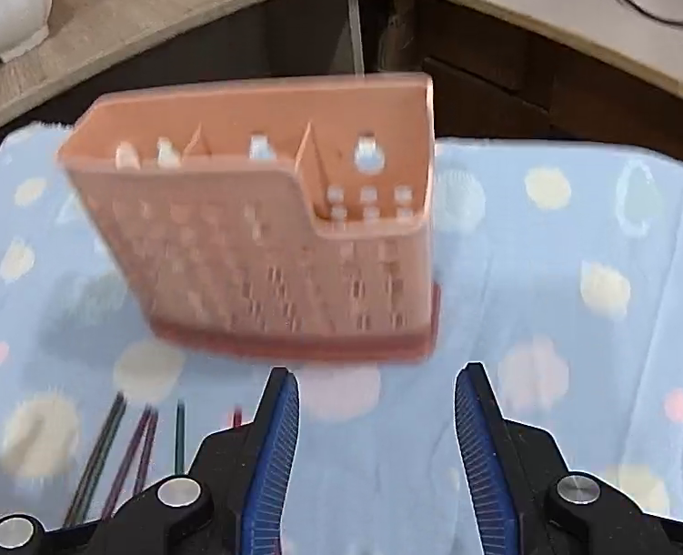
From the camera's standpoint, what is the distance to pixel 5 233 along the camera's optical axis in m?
0.44

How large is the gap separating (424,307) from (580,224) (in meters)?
0.15

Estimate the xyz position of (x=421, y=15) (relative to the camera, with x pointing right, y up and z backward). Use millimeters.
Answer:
(128, 432, -853)

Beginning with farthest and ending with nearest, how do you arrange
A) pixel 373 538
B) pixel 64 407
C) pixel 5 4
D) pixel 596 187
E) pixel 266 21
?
pixel 266 21 > pixel 5 4 > pixel 596 187 > pixel 64 407 > pixel 373 538

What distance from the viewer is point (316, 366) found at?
32.5 centimetres

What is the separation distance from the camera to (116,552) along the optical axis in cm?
6.6

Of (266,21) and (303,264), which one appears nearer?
(303,264)

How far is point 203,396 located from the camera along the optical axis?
322 mm

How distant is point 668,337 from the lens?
0.29 metres

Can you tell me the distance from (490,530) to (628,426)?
8.99 inches

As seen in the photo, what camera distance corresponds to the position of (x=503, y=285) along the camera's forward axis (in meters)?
0.34

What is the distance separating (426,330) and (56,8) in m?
0.75

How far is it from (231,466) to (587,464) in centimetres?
23.1

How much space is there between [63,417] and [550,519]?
328mm

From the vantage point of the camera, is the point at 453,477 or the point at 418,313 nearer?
the point at 453,477

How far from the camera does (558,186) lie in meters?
0.38

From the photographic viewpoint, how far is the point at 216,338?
33.6 cm

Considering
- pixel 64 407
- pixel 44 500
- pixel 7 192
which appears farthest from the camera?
pixel 7 192

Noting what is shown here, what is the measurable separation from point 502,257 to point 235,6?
18.23 inches

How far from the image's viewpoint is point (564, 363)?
0.30 m

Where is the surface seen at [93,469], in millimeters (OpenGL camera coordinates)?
(-146, -114, -296)

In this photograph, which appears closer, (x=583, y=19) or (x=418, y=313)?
(x=418, y=313)

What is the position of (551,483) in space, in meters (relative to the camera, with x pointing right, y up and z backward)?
(0.032, -0.032, -0.079)
